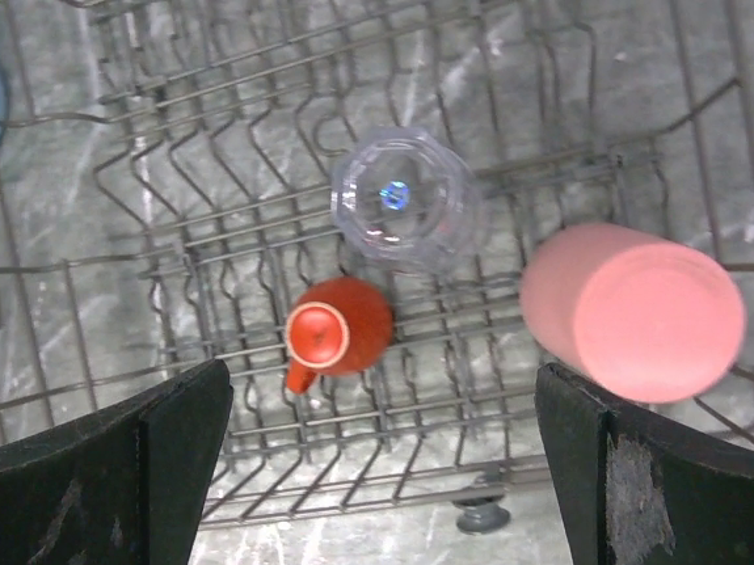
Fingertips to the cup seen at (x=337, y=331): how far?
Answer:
The cup seen at (x=337, y=331) sits 14.5cm from the gripper's fingertips.
